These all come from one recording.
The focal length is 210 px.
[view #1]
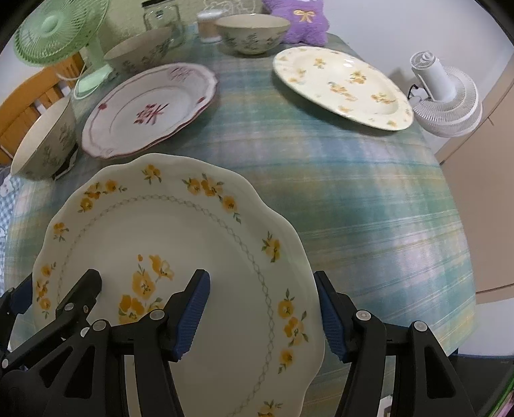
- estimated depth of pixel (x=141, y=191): 0.13 m
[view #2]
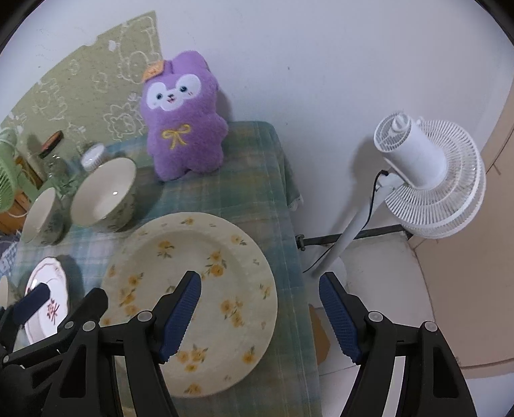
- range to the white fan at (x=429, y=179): 0.30 m
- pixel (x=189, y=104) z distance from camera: 0.27 m
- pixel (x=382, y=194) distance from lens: 0.41 m
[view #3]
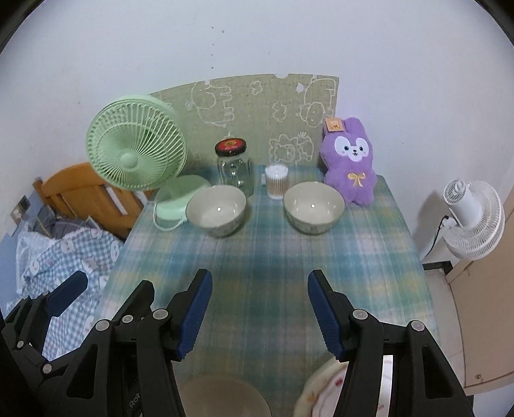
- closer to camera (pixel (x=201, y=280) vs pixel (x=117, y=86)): pixel (x=201, y=280)
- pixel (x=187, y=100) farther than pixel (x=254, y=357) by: 0.21 m
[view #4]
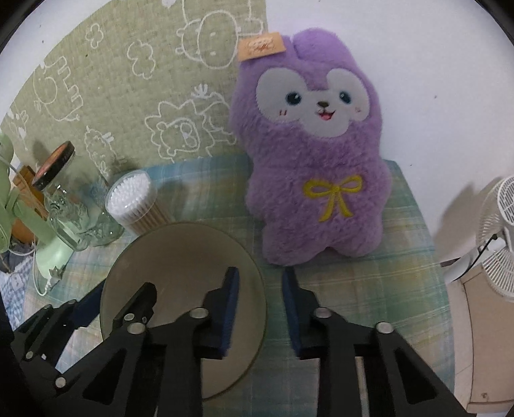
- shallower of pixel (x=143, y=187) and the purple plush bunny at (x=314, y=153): the purple plush bunny at (x=314, y=153)
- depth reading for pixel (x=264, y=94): 0.14 m
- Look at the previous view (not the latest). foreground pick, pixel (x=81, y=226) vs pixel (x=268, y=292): pixel (x=268, y=292)
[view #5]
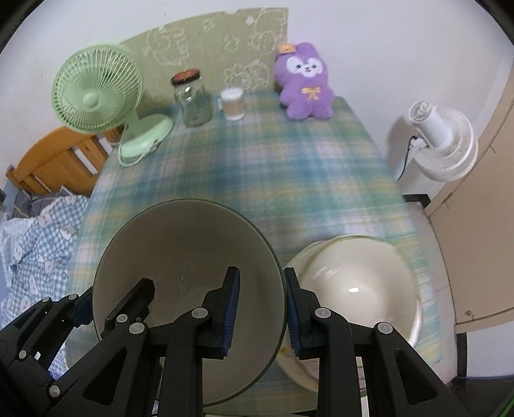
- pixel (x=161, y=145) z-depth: 0.46 m
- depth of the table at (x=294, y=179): 0.37 m
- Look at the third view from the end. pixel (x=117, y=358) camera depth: 0.05 m
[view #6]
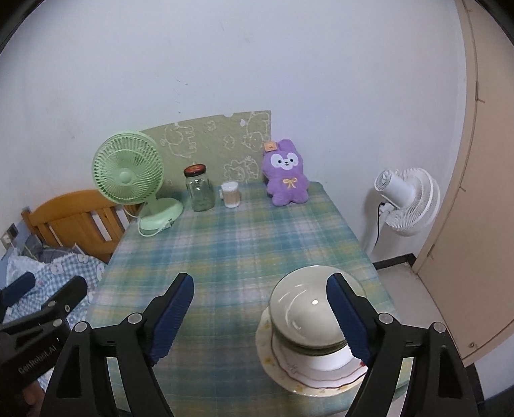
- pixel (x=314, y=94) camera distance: 0.61 m
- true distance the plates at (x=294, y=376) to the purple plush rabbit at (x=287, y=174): 0.54 m
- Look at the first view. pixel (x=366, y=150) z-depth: 0.21 m
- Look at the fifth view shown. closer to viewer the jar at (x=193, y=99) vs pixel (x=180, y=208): pixel (x=180, y=208)
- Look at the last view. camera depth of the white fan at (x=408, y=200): 0.63 m
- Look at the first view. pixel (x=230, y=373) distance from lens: 0.09 m
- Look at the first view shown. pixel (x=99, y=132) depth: 0.19 m
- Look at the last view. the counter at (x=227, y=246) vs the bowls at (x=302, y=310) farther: the counter
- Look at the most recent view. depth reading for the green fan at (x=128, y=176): 0.45 m
